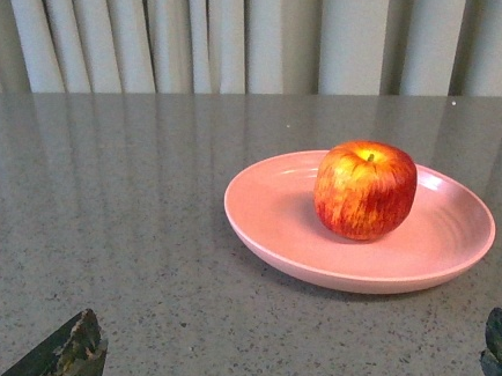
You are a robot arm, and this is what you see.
[request] Would the plate at <272, 212> remain out ahead of the end effector after it moves 16 inches forward?
Options: No | Yes
[reply] No
